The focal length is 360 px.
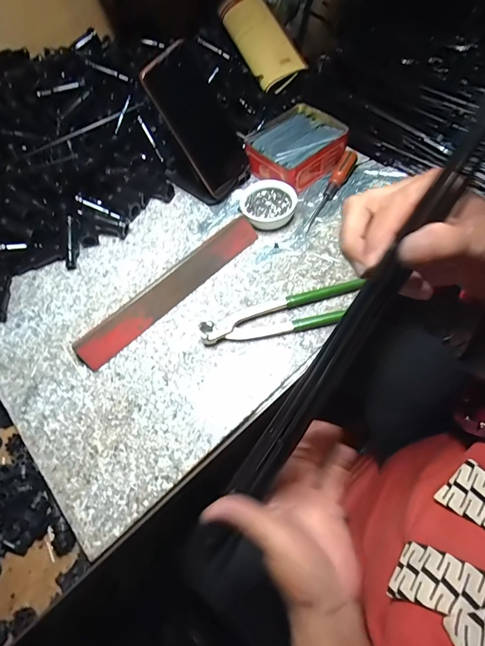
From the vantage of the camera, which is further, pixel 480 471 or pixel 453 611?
pixel 480 471

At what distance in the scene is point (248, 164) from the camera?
0.525 meters

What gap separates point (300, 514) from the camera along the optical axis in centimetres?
29.8

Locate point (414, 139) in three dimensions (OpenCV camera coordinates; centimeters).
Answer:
(24.6, -26.3, 51.8)

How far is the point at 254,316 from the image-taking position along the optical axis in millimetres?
415

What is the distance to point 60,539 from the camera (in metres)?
0.337

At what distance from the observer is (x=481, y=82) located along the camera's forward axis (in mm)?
514

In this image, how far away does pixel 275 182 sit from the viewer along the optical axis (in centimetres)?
49.4

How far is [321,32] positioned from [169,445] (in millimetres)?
735

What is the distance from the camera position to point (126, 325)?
0.412m

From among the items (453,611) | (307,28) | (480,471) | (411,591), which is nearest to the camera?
(453,611)

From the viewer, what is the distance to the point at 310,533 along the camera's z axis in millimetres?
282

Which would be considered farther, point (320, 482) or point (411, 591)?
point (320, 482)

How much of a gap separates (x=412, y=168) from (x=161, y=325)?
41.3cm

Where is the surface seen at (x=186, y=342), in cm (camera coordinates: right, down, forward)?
(-6.4, 2.3, 41.5)

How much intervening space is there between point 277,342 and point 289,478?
14.2 centimetres

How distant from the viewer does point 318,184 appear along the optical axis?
0.517m

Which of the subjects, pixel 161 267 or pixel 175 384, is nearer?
pixel 175 384

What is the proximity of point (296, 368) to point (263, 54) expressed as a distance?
0.533m

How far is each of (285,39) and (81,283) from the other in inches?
20.85

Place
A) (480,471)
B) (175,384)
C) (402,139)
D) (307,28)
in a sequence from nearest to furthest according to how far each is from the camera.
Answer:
1. (480,471)
2. (175,384)
3. (402,139)
4. (307,28)

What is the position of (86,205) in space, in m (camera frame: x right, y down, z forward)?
(-0.215, -0.162, 0.502)

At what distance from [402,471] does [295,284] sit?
0.246 meters
